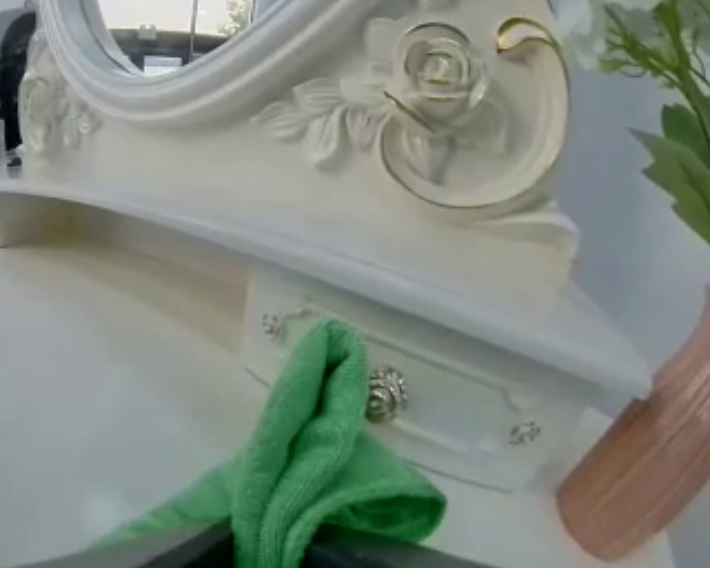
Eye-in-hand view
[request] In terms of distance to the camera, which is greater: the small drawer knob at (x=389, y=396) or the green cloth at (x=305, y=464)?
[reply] small drawer knob
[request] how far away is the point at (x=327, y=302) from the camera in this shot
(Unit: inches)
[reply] 5.7
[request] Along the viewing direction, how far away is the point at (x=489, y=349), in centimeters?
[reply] 12.6
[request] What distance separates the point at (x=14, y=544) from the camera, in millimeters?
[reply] 54
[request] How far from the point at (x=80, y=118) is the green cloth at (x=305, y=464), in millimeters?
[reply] 475
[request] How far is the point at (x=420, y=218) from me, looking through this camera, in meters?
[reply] 0.239
